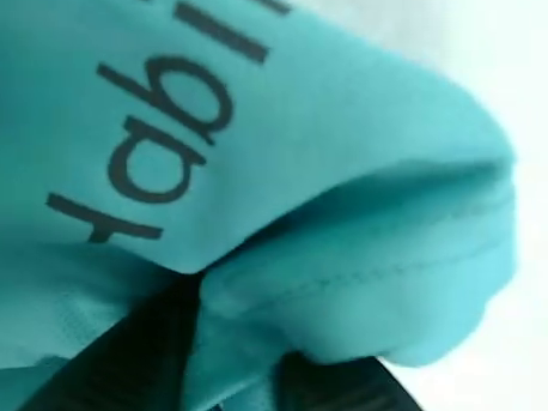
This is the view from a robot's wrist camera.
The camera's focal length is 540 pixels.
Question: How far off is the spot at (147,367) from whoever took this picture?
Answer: 9.7 cm

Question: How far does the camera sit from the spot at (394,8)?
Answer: 8.0 cm

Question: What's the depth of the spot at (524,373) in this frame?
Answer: 12.2 cm

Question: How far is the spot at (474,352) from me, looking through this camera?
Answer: 12.0 cm

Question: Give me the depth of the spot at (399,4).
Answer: 8.0 cm

